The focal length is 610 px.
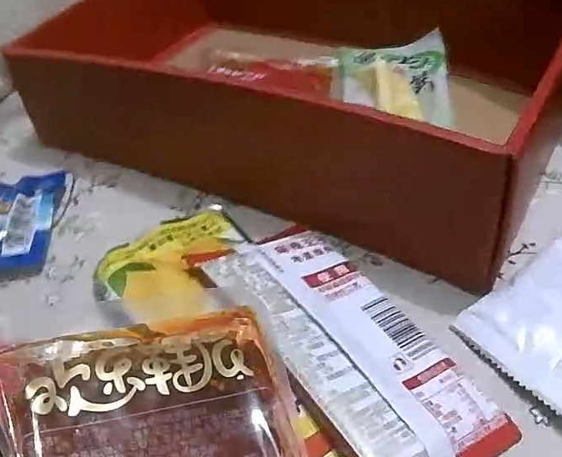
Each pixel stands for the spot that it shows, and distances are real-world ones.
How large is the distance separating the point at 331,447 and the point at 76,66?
0.225 m

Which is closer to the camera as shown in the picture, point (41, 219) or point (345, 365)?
point (345, 365)

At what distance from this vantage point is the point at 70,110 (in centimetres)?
33.5

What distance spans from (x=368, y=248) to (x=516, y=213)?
0.224ft

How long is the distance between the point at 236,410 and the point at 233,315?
28 mm

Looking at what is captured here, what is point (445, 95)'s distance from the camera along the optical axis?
1.085ft

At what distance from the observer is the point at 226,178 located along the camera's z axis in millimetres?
299

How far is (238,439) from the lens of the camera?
13.6cm

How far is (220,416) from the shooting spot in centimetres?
13.8

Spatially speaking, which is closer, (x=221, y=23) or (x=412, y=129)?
(x=412, y=129)

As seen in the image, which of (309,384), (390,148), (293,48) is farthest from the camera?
(293,48)

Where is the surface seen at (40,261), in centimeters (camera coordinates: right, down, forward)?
(-11.9, 1.4, 29.4)

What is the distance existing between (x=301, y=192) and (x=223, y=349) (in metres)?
0.135

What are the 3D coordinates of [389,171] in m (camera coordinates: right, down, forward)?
(0.042, -0.023, 0.239)

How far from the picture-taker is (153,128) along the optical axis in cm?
30.4

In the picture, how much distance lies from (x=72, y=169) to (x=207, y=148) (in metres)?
0.103

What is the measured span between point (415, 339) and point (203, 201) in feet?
0.438

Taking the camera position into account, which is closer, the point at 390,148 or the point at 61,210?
the point at 390,148

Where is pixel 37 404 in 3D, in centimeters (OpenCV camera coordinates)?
(-5.4, 3.8, 12.7)

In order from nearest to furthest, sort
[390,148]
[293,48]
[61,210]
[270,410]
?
[270,410], [390,148], [61,210], [293,48]

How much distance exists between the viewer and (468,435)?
0.650ft

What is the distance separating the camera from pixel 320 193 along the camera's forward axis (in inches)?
10.61

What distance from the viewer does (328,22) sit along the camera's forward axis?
0.422m
